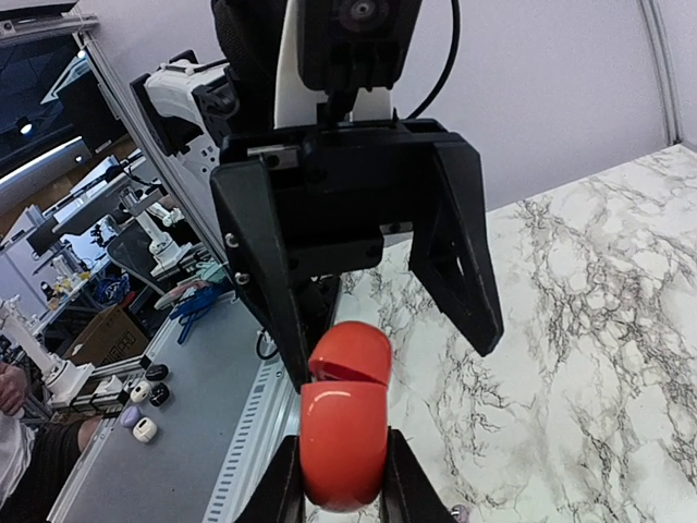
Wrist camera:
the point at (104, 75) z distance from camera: 0.636 m.
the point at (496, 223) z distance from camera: 0.590 m.
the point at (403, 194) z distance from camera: 0.165 m.
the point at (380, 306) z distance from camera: 0.567 m.
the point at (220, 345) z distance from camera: 0.698 m.
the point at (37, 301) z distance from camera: 2.601 m.
